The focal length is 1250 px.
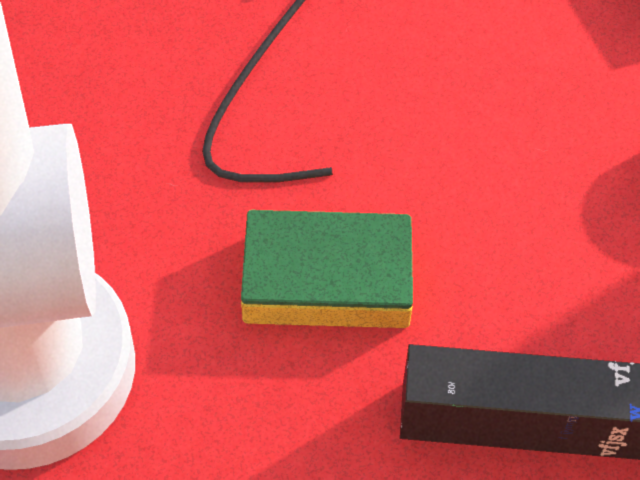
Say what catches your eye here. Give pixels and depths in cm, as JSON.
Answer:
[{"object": "sponge", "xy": [327, 269], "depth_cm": 78.0}]

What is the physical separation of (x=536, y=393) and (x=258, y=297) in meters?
0.178

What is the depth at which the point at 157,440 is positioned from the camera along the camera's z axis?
746 millimetres

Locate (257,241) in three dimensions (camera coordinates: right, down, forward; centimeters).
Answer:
(-4.0, 0.1, 79.2)

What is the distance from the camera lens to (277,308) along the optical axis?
2.541ft

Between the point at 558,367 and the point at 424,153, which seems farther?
the point at 424,153

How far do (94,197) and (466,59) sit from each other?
0.290 m

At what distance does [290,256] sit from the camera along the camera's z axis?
78.6cm

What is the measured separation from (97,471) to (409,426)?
0.185 meters

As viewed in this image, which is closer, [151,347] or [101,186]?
[151,347]

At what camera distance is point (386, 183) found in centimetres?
85.7

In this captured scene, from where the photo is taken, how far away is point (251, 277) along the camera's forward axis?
77.6cm

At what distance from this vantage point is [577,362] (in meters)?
0.723

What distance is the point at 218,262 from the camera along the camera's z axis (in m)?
0.818

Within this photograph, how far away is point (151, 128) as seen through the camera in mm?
881

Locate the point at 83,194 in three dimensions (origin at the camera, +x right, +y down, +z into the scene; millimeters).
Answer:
(-128, -25, 679)

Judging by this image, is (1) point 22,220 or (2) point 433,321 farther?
(2) point 433,321

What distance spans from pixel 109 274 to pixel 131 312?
3.3 cm
